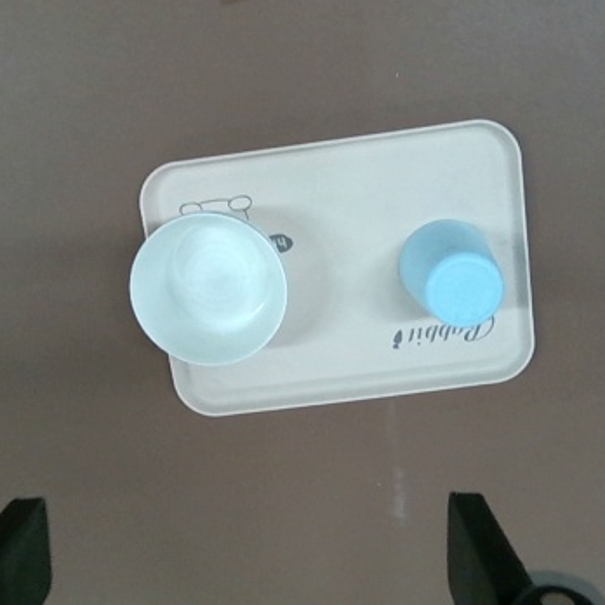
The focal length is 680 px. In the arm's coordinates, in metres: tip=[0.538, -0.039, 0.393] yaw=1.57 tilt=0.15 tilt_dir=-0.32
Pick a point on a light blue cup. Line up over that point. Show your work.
Light blue cup: at (449, 266)
Spot straight below the gripper: (304, 215)
Gap right in the image: about 0.102 m
Gap up in the image: about -0.020 m
Image right, in the arm's axes = (cos(yaw), sin(yaw)) = (cos(1.57), sin(1.57)) = (0.001, 1.000)
Image up, in the arm's axes = (-sin(yaw), cos(yaw)) = (-1.000, 0.001)
Move = gap right * image right + gap up * image up = 0.102 * (0.001, 1.000) + (-0.020) * (-1.000, 0.001) = (0.020, 0.102) m
Target = tip + move = (0.538, -0.039) + (0.020, 0.102) = (0.558, 0.063) m
Distance to move = sqrt(0.020^2 + 0.102^2) = 0.104 m
Already lined up (within 0.02 m)? 0.104 >= 0.02, so no
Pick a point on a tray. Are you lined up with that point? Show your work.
Tray: at (336, 206)
Spot straight below the gripper: (304, 215)
Gap right in the image: about 0.026 m
Gap up in the image: about 0.008 m
Image right, in the arm's axes = (cos(yaw), sin(yaw)) = (cos(1.57), sin(1.57)) = (0.001, 1.000)
Image up, in the arm's axes = (-sin(yaw), cos(yaw)) = (-1.000, 0.001)
Move = gap right * image right + gap up * image up = 0.026 * (0.001, 1.000) + 0.008 * (-1.000, 0.001) = (-0.008, 0.026) m
Target = tip + move = (0.538, -0.039) + (-0.008, 0.026) = (0.530, -0.013) m
Distance to move = sqrt((-0.008)^2 + 0.026^2) = 0.027 m
Lined up (within 0.02 m)? 0.027 >= 0.02, so no
